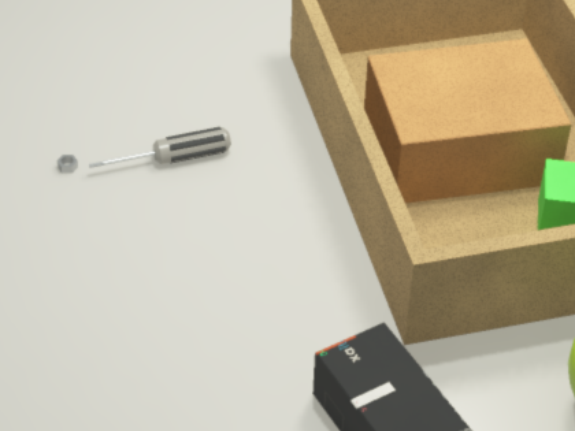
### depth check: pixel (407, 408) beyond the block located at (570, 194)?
No.

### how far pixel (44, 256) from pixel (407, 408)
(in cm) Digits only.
27.9

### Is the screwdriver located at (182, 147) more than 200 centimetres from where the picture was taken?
No.

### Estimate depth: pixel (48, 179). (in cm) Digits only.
100.1

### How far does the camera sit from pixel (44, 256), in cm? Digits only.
94.9

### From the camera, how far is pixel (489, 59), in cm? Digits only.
101.1

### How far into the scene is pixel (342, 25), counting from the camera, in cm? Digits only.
108.4

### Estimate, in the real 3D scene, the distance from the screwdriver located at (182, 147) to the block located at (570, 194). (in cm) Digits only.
27.2

